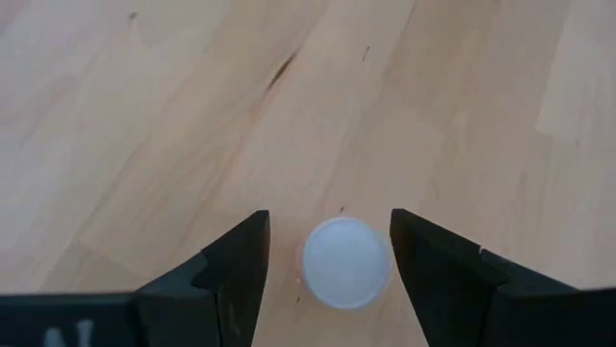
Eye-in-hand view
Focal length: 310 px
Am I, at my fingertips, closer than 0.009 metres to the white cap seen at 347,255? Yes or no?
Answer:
No
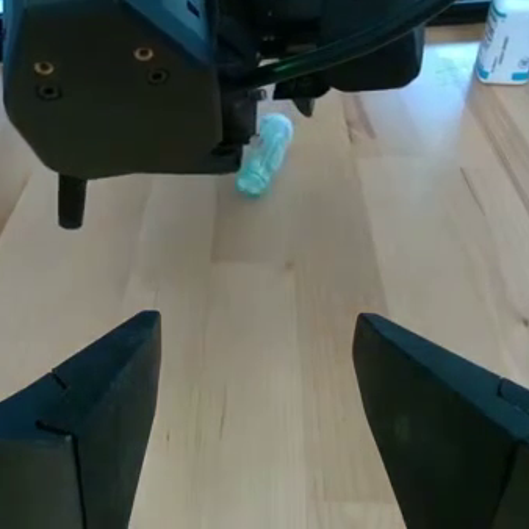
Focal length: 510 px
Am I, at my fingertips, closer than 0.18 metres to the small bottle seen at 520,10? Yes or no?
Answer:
No
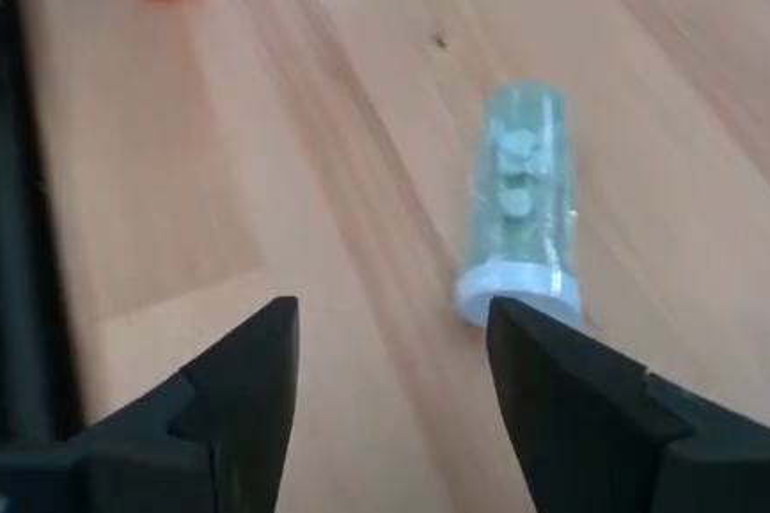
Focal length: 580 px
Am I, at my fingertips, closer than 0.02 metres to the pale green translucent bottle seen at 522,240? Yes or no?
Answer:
No
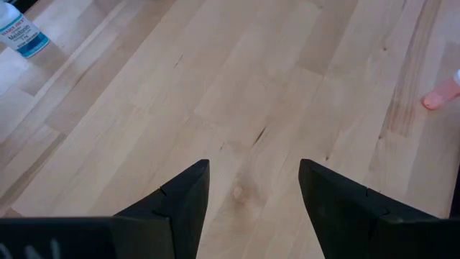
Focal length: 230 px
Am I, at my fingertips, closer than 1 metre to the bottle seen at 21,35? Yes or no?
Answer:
Yes
